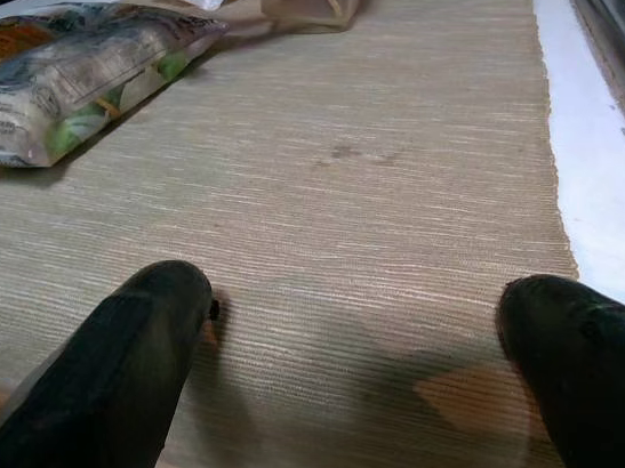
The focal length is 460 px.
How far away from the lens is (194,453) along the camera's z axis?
0.340 ft

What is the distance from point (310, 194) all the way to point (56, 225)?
8.3 cm

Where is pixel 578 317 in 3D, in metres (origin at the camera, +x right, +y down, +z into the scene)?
(0.042, 0.013, 0.073)

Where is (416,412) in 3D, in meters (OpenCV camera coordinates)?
(0.021, 0.036, 0.093)

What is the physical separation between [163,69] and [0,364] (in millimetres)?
161

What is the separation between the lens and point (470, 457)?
0.291 ft

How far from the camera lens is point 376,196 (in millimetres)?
147

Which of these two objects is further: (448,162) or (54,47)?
(54,47)

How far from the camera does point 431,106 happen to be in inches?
7.61

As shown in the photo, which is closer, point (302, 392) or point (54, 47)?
point (302, 392)

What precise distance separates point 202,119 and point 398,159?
0.303 ft

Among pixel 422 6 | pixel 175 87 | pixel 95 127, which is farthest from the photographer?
pixel 422 6

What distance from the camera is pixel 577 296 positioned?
0.08 m

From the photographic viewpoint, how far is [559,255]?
119mm

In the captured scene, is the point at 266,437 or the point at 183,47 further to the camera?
the point at 183,47

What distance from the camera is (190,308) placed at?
88 mm

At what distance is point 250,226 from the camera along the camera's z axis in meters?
0.14

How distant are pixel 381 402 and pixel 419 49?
0.21m

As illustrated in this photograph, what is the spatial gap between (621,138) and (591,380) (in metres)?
0.13

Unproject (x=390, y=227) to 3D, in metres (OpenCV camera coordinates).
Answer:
(0.022, -0.002, 0.134)

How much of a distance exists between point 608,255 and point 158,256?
123 millimetres

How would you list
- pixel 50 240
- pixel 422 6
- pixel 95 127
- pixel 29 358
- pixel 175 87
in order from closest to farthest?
pixel 29 358 < pixel 50 240 < pixel 95 127 < pixel 175 87 < pixel 422 6

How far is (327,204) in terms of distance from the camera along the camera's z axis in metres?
0.15
